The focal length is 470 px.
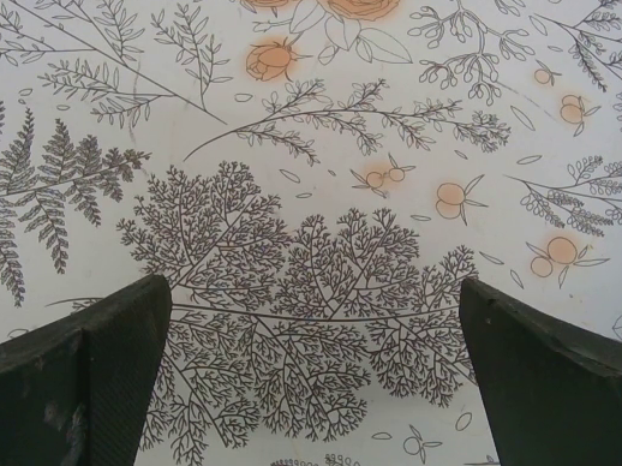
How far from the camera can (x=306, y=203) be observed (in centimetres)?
18.2

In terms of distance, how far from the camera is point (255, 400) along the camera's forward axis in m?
0.16

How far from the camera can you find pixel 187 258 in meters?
0.17

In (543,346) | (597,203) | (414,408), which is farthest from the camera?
(597,203)

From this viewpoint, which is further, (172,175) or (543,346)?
(172,175)

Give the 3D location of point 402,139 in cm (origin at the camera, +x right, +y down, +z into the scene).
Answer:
(3.7, -3.8, 19.1)

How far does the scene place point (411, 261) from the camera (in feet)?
0.59

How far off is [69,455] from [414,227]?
135 millimetres

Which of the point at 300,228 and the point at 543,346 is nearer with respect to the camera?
the point at 543,346

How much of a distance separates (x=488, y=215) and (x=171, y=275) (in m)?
0.12

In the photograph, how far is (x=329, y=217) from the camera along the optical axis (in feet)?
0.59

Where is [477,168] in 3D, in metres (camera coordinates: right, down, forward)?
(0.067, -0.026, 0.189)

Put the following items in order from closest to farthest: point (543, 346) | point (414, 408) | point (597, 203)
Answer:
1. point (543, 346)
2. point (414, 408)
3. point (597, 203)

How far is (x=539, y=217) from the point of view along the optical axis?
18.6 cm

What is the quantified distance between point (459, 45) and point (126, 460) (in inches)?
7.75

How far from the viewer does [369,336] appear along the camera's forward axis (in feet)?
0.56

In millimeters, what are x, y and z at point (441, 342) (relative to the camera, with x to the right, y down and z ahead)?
(48, 40, 172)

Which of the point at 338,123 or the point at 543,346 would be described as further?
the point at 338,123

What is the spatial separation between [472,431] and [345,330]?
0.06 m

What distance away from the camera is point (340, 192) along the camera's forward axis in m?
0.18

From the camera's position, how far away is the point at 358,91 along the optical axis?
7.67 inches

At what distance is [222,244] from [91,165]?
6.1 cm

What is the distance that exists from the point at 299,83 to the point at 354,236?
0.07 m
